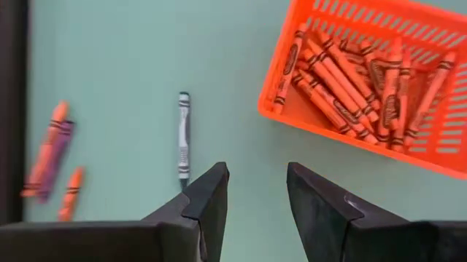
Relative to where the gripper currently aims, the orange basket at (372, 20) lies 0.097 m to the right and 0.076 m up.
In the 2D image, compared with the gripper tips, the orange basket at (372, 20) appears higher.
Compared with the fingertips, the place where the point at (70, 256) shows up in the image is lower.
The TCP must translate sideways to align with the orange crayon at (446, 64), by 0.163 m to the right.
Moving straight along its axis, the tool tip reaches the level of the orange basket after 0.107 m.
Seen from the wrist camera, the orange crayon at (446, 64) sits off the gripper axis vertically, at 0.043 m up.
